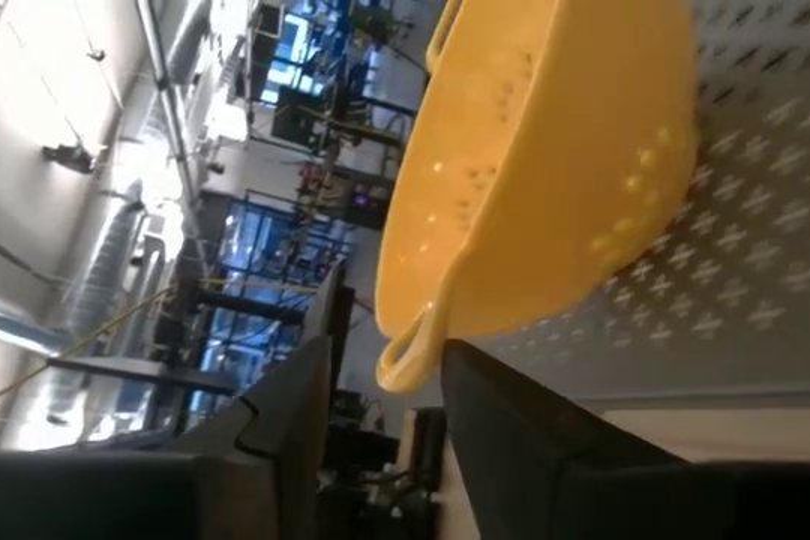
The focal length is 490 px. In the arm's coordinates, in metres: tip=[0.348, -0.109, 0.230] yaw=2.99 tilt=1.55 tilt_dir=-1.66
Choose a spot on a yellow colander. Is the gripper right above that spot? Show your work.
Yellow colander: at (551, 159)
Where the gripper would land: (765, 446)
Gap right in the picture ≈ 0.048 m (measured in the arm's xy plane; from this camera angle, the point appears left of the landing spot)
Gap up in the picture ≈ 0.023 m
Picture right, in the arm's axes = (cos(yaw), sin(yaw)) = (cos(2.99), sin(2.99)) = (-0.989, 0.151)
Picture up, in the arm's axes = (-sin(yaw), cos(yaw)) = (-0.151, -0.989)
Move = gap right × picture right + gap up × picture up = 0.048 × (-0.989, 0.151) + 0.023 × (-0.151, -0.989) = (-0.051, -0.015) m
Target = tip + move = (0.348, -0.109) + (-0.051, -0.015) = (0.297, -0.124) m
Distance to move = √((-0.051)² + (-0.015)²) = 0.053 m
Lined up (within 0.02 m)? 0.053 ≥ 0.02, so no
